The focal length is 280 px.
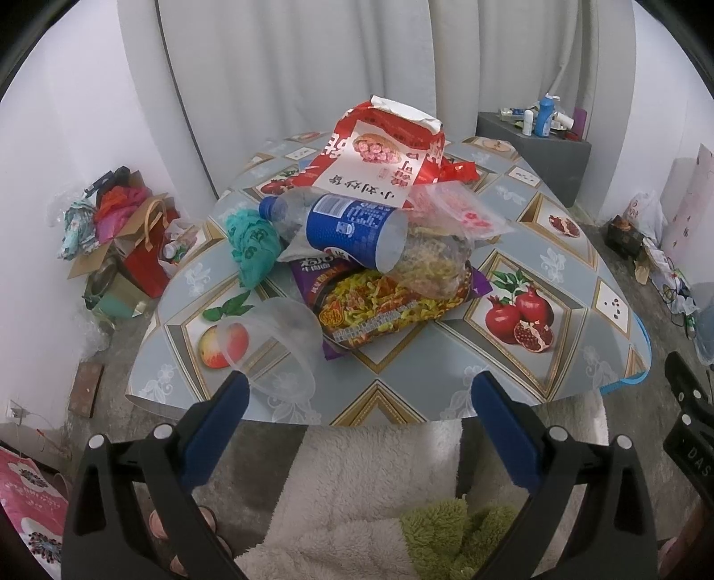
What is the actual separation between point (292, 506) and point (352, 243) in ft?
0.784

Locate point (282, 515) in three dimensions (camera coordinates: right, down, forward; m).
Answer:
(-0.067, 0.196, 0.185)

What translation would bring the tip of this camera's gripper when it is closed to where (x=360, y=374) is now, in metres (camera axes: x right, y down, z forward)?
(0.003, 0.027, 0.090)

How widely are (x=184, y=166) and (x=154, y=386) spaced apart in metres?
1.222

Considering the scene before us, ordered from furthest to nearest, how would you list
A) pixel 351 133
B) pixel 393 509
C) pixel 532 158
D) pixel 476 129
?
pixel 476 129 → pixel 532 158 → pixel 351 133 → pixel 393 509

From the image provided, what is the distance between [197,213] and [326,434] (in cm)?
133.5

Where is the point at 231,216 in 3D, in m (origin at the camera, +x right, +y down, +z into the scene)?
(-0.155, -0.103, 0.305)

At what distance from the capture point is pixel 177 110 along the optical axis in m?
0.838

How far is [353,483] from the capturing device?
179 millimetres

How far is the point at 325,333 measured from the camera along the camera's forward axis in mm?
229

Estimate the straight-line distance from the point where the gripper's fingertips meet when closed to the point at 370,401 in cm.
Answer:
8.8

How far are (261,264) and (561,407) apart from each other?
0.322m

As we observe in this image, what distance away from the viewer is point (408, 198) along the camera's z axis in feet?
1.040

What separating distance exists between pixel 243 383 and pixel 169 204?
4.185ft

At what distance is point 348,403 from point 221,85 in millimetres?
1329

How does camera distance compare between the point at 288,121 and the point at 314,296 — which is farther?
the point at 288,121

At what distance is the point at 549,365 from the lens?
197mm

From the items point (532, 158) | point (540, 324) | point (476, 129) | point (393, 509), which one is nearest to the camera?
point (393, 509)

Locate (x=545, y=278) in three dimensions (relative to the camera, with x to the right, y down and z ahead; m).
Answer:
(0.215, -0.024, 0.259)

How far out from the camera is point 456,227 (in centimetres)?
21.3

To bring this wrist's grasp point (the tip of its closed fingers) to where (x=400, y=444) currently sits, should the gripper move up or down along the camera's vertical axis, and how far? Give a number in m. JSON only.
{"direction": "down", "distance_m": 0.079}

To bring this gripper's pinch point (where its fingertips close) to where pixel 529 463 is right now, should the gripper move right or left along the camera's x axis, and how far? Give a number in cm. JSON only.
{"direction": "right", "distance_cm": 5.0}

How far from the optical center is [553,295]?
0.243m

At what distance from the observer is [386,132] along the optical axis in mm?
333

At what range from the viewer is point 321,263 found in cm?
29.5

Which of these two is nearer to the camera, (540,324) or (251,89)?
(540,324)

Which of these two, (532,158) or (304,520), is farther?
(532,158)
